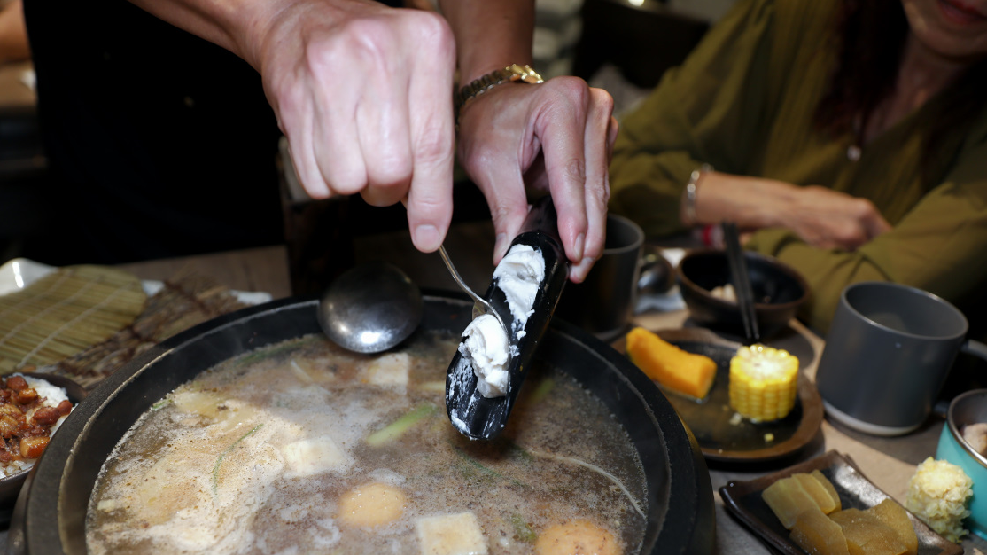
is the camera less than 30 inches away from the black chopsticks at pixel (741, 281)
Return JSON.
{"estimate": true}
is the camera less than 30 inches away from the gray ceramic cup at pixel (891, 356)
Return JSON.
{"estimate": true}
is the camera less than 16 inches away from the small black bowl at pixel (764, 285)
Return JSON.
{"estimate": false}
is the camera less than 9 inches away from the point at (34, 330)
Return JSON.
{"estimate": false}
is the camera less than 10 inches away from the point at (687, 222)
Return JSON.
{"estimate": false}
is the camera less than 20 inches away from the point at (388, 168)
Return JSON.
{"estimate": true}
